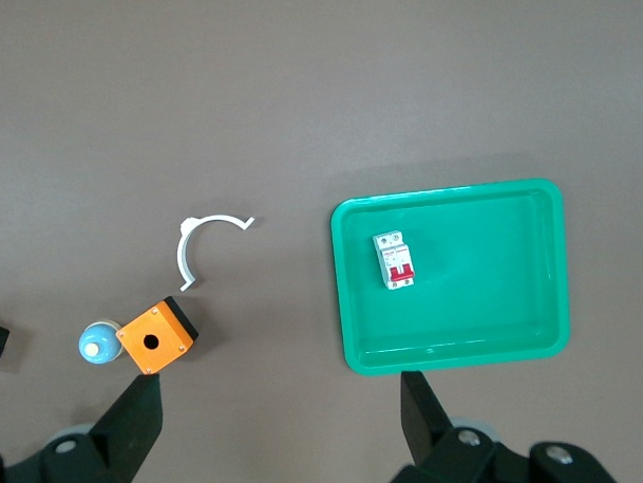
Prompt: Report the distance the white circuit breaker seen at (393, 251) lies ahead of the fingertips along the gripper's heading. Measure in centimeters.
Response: 38.6 cm.

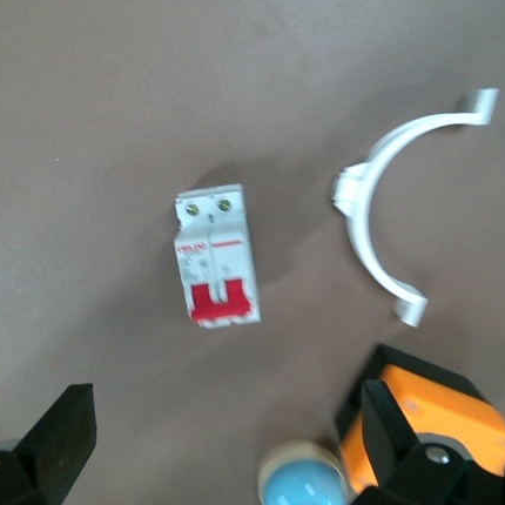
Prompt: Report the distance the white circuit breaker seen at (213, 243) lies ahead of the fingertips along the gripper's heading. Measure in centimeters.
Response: 6.8 cm.

